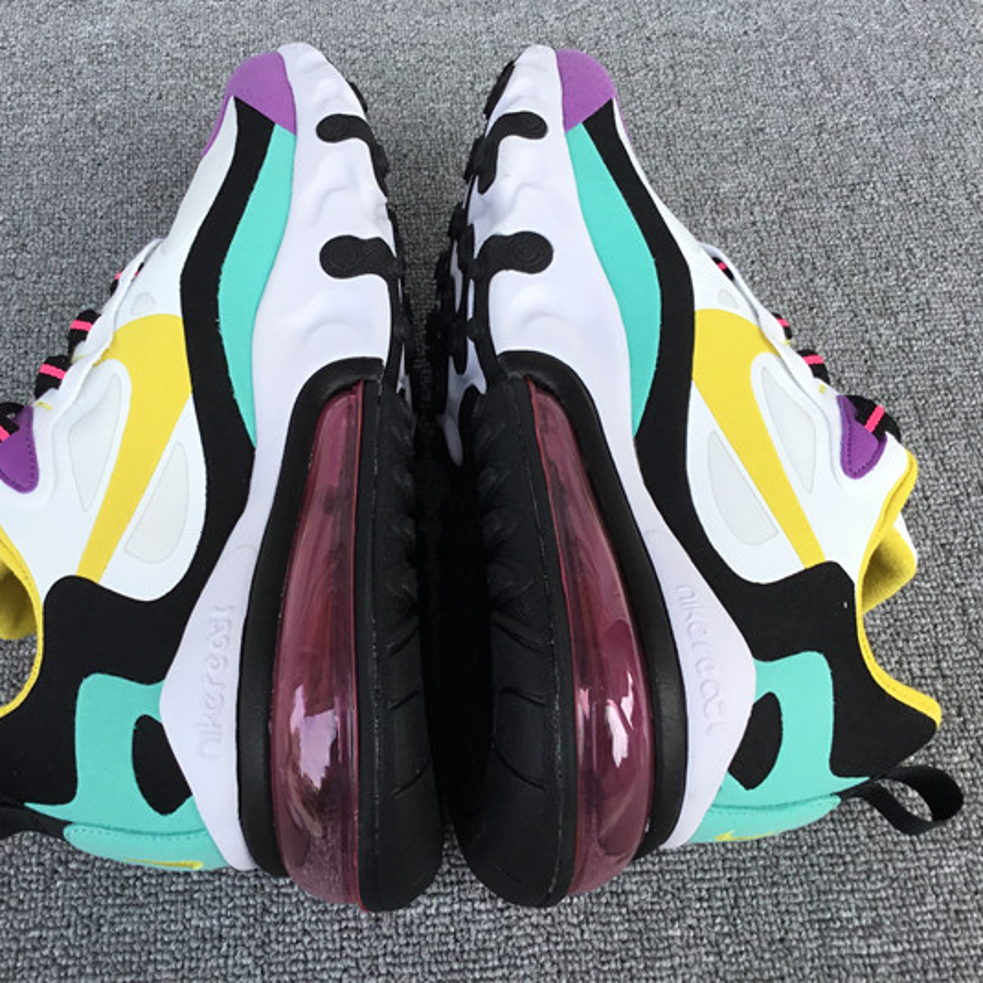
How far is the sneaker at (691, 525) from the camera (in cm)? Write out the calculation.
Edges: (545, 44), (648, 856)
Physical size across the line of sight ≈ 25.3 cm
Size in the image = √((648 - 545)² + (856 - 44)²) = 819 px
Focal length ≈ 1320 px
Depth = focal length × physical size / size in the image = 1320 × 25.3 / 819 = 40.8 cm
